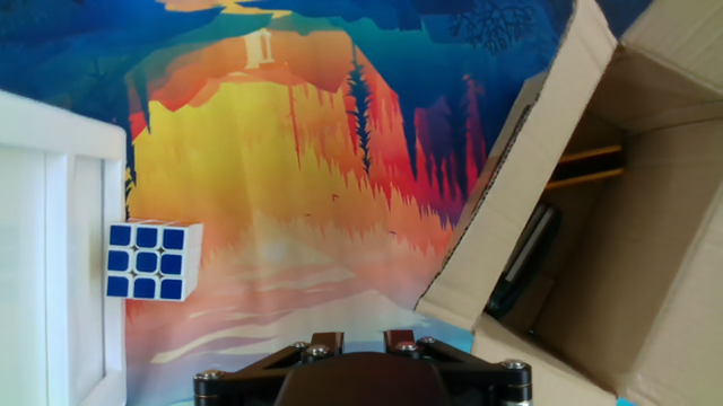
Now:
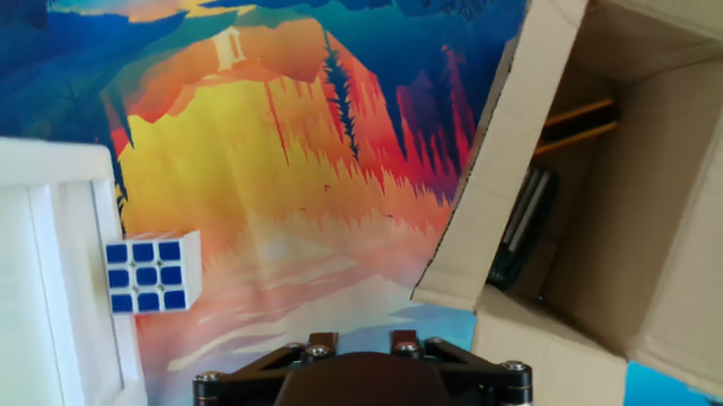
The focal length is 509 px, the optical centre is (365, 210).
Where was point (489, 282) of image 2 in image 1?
[486, 308]
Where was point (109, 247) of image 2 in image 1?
[113, 227]
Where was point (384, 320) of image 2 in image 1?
[374, 336]
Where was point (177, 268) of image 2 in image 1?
[179, 257]
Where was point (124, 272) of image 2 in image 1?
[125, 254]
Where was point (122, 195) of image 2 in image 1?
[131, 179]
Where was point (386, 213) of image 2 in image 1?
[390, 230]
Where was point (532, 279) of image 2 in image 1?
[525, 312]
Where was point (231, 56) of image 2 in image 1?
[259, 57]
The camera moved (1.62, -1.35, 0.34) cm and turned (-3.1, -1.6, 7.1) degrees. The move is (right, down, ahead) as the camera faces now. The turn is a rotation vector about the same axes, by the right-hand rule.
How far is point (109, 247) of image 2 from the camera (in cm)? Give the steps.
Match in image 1: (113, 227)
Lens distortion: small
Corrected for the turn = (113, 227) rotated by (3.1, 1.6, -7.1) degrees = (133, 229)
Shift in x = 133 - 109 = 24 px
Pixels from centre = 133 - 365 = -232 px
Depth = (focal length * move right - pixels from centre * move ahead) / shift = (509 * 1.62 - (-232) * 0.34) / 24 = (824.58 - (-78.88)) / 24 = 903.46 / 24 = 37.6 cm
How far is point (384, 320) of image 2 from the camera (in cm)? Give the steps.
Match in image 1: (374, 336)
Lens distortion: small
Corrected for the turn = (374, 336) rotated by (3.1, 1.6, -7.1) degrees = (402, 304)
Shift in x = 402 - 384 = 18 px
Pixels from centre = 402 - 365 = 37 px
Depth = (focal length * move right - pixels from centre * move ahead) / shift = (509 * 1.62 - 37 * 0.34) / 18 = (824.58 - 12.58) / 18 = 812 / 18 = 45.1 cm
